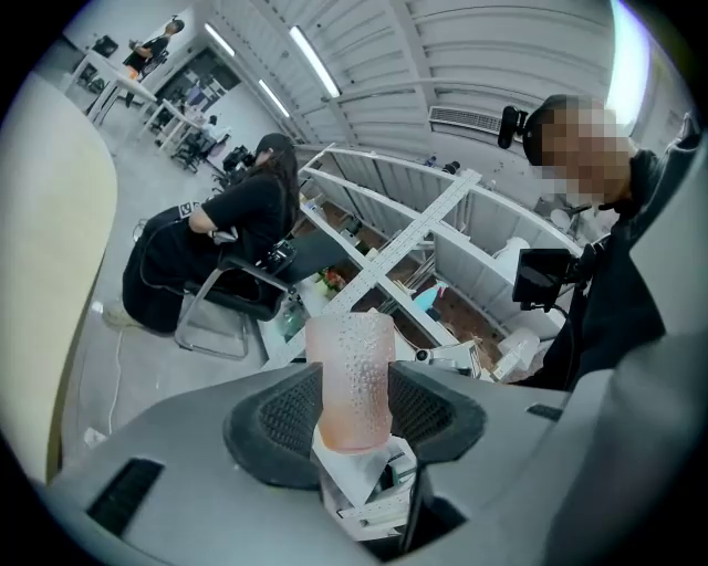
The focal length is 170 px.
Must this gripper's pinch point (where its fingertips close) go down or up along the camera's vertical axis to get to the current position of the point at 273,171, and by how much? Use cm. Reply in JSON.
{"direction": "up", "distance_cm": 53.1}

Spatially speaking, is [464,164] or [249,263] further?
[464,164]

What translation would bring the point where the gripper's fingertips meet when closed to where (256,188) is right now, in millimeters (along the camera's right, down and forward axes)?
(-383, -405, 420)

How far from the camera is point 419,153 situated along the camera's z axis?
2158 millimetres

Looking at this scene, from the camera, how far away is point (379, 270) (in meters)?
0.921

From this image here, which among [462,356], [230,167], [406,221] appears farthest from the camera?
[230,167]

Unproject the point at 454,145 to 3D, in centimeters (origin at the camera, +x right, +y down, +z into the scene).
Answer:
(105.3, -145.4, 133.3)

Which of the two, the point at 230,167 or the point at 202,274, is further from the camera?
the point at 230,167

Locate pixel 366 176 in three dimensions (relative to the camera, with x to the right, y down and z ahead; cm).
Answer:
(14.5, -134.1, 192.3)

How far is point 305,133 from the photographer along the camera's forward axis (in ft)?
12.894

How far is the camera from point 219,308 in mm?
1076

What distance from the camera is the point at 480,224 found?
3.582 feet

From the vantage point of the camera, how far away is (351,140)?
2905 mm

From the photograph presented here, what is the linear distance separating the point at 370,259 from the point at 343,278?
1.815ft

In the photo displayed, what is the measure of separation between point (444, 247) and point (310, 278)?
1.090 metres

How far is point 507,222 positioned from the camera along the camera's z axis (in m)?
0.851

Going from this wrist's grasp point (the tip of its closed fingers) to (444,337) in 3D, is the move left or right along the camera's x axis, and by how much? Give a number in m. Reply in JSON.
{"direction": "right", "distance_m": 0.380}

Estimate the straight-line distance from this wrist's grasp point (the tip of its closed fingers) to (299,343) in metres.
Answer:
0.960

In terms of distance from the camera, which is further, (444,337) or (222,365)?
(222,365)

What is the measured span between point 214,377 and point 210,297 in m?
0.473

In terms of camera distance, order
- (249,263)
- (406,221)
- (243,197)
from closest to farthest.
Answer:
(243,197), (249,263), (406,221)

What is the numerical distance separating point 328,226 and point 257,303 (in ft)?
2.524

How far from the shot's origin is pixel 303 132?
392.9cm

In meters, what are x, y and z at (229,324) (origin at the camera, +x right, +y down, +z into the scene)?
(-0.941, 0.324, 1.060)

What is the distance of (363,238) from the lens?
1915 millimetres

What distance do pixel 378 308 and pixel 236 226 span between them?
1186 millimetres

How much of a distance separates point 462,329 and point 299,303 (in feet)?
4.308
